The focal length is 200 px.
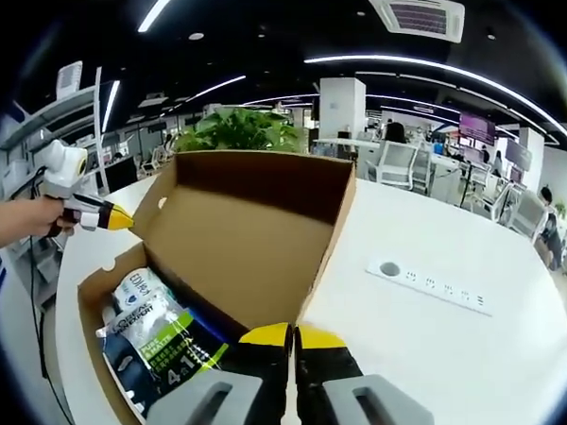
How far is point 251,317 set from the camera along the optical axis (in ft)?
0.499

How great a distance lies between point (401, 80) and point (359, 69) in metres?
1.229

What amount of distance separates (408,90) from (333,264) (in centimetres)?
640.2

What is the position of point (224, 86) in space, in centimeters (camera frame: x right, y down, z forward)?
(-173.5, -372.2, 480.5)

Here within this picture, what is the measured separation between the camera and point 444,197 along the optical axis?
7.043ft

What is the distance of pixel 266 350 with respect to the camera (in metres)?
0.073

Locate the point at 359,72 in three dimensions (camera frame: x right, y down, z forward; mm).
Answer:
(1810, -3555, 3795)

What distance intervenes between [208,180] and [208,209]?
51mm

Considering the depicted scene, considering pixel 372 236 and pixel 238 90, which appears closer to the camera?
pixel 372 236

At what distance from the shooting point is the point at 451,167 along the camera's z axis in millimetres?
1953

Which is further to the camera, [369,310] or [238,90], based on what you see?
[238,90]

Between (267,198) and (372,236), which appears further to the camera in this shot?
(372,236)

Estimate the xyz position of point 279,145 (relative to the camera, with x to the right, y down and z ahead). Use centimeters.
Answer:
(-1.2, -17.9, 51.4)

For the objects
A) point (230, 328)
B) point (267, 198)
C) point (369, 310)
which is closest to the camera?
point (230, 328)

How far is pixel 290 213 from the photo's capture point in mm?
198

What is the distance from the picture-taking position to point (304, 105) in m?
5.467

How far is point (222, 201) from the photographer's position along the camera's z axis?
0.243 metres

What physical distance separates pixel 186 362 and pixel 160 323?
60mm

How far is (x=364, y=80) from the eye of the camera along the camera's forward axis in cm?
431.8

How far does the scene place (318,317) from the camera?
0.807ft

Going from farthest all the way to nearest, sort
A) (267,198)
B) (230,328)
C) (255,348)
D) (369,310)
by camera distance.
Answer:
(369,310), (267,198), (230,328), (255,348)

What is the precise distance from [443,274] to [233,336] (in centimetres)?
39.3

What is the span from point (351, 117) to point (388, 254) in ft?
16.355
